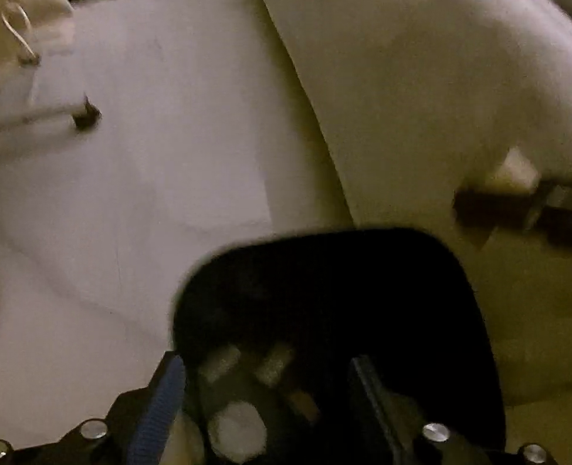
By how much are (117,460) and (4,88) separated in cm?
78.8

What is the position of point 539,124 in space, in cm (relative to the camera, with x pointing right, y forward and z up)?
(20.4, 22.8, 9.2)

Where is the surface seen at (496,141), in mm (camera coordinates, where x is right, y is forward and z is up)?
(181, 266, 82)

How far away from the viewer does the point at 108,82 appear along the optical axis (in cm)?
62.2

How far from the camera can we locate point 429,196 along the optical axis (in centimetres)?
34.6

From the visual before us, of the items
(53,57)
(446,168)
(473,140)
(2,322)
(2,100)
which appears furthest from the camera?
(53,57)

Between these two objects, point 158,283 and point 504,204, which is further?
point 158,283

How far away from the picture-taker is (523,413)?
0.729 ft

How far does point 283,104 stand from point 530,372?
62.2cm

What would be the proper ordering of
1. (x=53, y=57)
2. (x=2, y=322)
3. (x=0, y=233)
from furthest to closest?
(x=53, y=57)
(x=0, y=233)
(x=2, y=322)

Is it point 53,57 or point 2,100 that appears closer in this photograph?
point 2,100

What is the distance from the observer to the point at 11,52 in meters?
0.221

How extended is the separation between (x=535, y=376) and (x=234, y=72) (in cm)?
72.6

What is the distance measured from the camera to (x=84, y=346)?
16.30 inches

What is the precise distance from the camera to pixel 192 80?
0.668 meters

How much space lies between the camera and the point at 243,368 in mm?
306

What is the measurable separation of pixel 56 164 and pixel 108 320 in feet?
0.961

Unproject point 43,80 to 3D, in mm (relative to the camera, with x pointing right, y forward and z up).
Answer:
(-505, 588, 341)

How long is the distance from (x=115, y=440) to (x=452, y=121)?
351mm

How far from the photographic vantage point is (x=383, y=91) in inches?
15.94

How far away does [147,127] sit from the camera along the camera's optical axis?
592 millimetres

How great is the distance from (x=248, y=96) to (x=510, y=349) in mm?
620

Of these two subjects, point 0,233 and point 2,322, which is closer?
point 2,322
